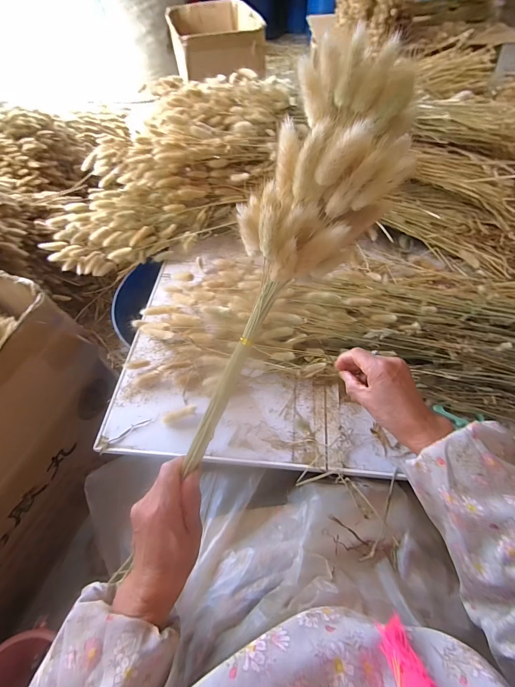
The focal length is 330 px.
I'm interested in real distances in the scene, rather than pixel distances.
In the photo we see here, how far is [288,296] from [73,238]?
558 mm

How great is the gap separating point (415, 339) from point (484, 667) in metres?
0.376

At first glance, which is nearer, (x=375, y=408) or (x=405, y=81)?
(x=405, y=81)

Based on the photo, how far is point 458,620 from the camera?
0.357 meters

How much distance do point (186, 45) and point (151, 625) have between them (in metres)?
2.000

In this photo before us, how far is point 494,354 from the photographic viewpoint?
50.1 cm

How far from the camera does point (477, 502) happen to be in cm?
30.0

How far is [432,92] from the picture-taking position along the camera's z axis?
737 millimetres

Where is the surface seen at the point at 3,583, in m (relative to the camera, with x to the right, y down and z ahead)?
(-0.524, 0.496, 0.674)

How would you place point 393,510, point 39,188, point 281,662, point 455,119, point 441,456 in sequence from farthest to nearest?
point 39,188 > point 455,119 > point 393,510 > point 441,456 > point 281,662

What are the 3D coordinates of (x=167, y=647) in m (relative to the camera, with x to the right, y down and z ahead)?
(-0.074, 0.252, 0.271)

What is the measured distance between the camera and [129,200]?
2.408 ft

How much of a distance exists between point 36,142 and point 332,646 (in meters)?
1.680

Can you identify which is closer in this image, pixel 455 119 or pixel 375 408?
pixel 375 408

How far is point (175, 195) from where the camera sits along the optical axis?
2.320 feet

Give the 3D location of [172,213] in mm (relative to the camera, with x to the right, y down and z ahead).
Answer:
(-184, -283, 715)

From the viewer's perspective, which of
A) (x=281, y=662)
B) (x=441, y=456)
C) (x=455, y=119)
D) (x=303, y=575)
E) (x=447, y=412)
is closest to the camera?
(x=281, y=662)

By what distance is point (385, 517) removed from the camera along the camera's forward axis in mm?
432

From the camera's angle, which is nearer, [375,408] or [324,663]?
[324,663]

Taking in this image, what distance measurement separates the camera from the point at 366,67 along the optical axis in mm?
208

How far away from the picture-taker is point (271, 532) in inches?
17.26

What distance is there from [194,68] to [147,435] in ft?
5.821

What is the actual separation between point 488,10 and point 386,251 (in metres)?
1.309
